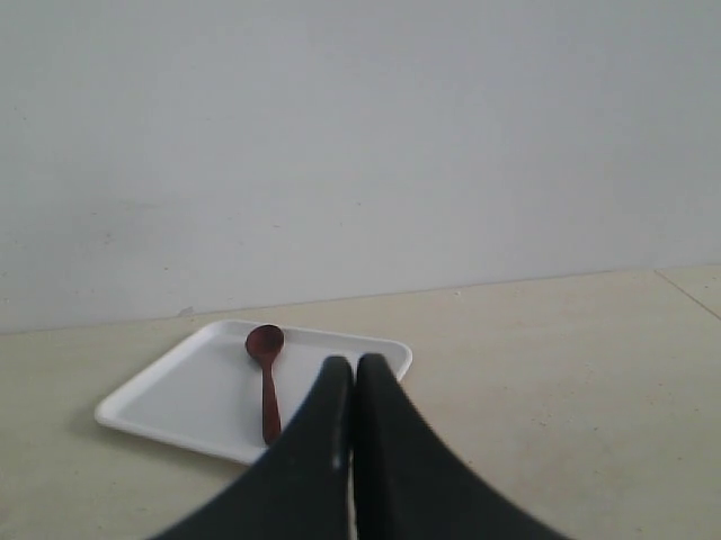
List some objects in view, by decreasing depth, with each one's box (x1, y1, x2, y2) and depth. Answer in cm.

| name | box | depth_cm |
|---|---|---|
| brown wooden spoon | [246, 325, 284, 446] | 60.0 |
| white tray | [95, 321, 412, 464] | 53.9 |

